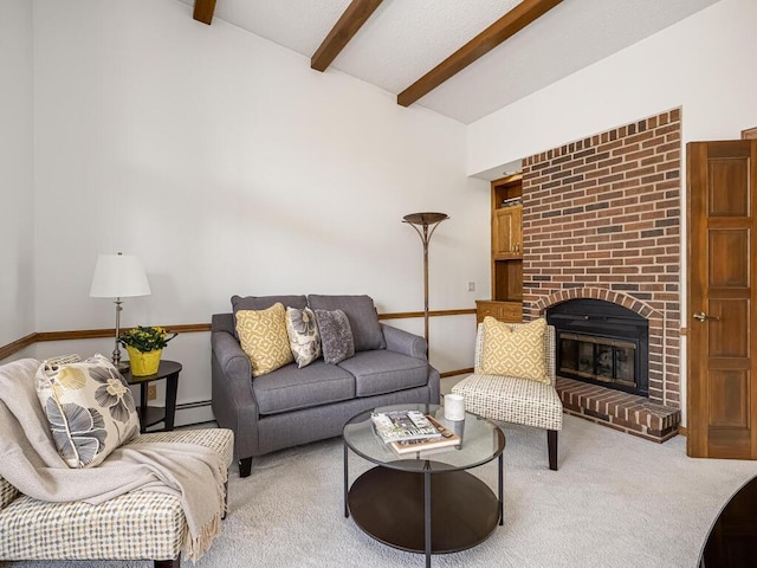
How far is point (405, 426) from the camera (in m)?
1.700
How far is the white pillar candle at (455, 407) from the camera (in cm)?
180.5
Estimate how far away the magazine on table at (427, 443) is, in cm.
153.6
